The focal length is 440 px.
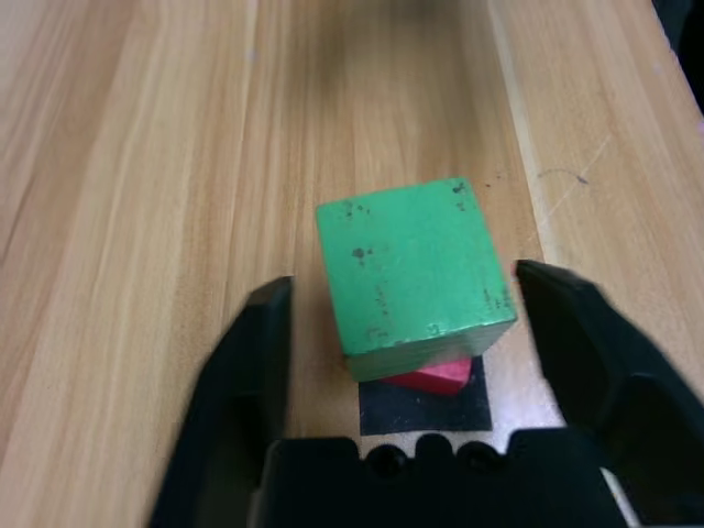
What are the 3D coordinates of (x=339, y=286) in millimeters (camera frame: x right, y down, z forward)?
(-3, 5, 112)

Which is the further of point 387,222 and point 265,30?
point 265,30

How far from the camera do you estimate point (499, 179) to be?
208mm

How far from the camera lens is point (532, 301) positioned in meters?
0.113

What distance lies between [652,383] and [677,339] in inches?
4.96

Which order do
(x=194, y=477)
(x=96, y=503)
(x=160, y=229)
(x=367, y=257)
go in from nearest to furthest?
(x=194, y=477)
(x=367, y=257)
(x=96, y=503)
(x=160, y=229)

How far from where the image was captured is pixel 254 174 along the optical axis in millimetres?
217

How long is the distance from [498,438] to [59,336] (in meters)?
0.183

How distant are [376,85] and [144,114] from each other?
0.417 ft

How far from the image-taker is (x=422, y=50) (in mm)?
245

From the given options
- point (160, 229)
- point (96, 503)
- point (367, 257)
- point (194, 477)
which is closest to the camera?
point (194, 477)

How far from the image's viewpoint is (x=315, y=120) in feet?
0.753

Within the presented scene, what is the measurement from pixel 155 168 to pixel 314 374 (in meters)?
0.135

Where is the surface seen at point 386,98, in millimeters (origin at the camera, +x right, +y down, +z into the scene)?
(19, -91, 233)

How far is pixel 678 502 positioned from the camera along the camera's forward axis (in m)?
0.068

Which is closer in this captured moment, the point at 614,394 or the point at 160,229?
the point at 614,394

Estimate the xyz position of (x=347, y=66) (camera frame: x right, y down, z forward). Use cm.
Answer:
(-0.3, -11.2, 24.3)

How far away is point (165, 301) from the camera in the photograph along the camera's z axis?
0.189m

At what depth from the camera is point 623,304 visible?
0.586 ft

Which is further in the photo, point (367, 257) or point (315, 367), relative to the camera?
point (315, 367)

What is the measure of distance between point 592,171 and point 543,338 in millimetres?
137

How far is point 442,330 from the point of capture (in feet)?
0.349

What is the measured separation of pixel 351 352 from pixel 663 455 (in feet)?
0.207
